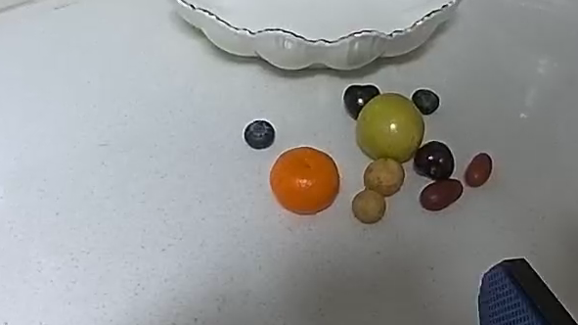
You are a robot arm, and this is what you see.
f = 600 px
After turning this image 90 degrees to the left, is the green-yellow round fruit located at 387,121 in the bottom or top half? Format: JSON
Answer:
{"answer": "top"}
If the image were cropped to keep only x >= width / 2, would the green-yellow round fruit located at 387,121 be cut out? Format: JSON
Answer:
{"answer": "no"}
